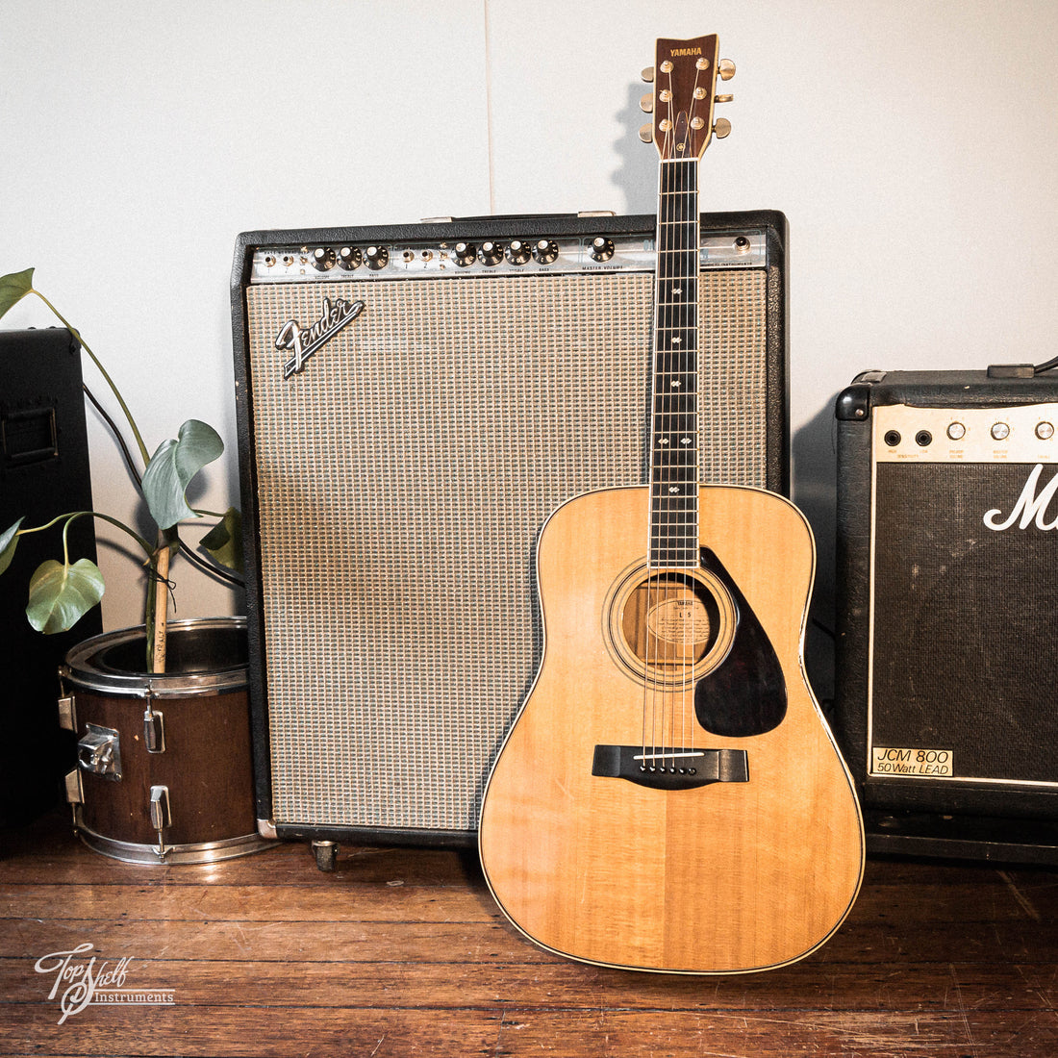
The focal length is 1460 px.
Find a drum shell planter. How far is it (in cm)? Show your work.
Position in the image: (163, 744)
Edge pixels: (141, 626), (173, 861)
Size in pixels = √((173 − 141)² + (861 − 626)²) = 237 px
True size ≈ 29.9 cm
Distance = focal length × true size ÷ size in pixels = 1460 × 29.9 ÷ 237 = 184.2 cm
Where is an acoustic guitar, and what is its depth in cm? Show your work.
Position in the image: (676, 677)
Edge pixels: (669, 969), (683, 42)
Size in pixels = √((683 − 669)² + (969 − 42)²) = 927 px
True size ≈ 100.1 cm
Distance = focal length × true size ÷ size in pixels = 1460 × 100.1 ÷ 927 = 157.7 cm
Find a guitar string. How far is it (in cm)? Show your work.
Position in the image: (665, 458)
Edge pixels: (669, 765), (696, 66)
Size in pixels = √((696 − 669)² + (765 − 66)²) = 700 px
True size ≈ 77.0 cm
Distance = focal length × true size ÷ size in pixels = 1460 × 77.0 ÷ 700 = 160.6 cm
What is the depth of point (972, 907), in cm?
171.8
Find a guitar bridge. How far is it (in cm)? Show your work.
Position in the image: (670, 766)
Edge pixels: (591, 763), (748, 768)
Size in pixels = √((748 − 591)² + (768 − 763)²) = 157 px
True size ≈ 16.8 cm
Distance = focal length × true size ÷ size in pixels = 1460 × 16.8 ÷ 157 = 156.2 cm
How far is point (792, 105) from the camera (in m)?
1.985
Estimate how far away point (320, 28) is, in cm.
206.1
